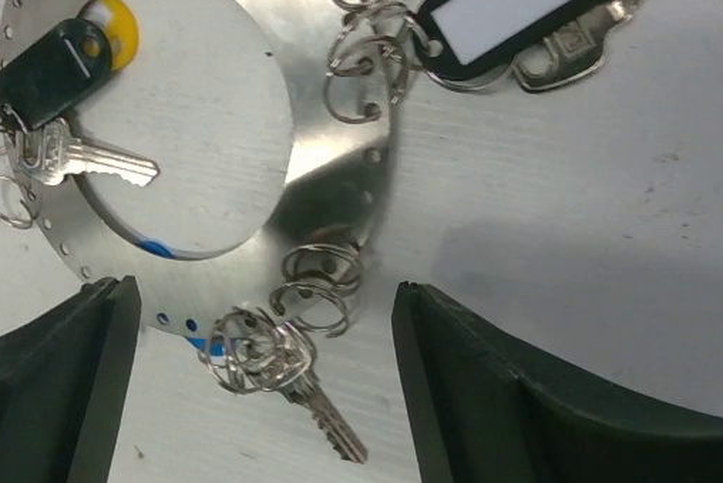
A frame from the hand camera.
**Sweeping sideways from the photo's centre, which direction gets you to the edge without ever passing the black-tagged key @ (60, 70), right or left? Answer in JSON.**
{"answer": "right"}

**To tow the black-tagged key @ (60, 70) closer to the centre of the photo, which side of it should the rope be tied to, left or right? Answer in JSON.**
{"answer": "right"}

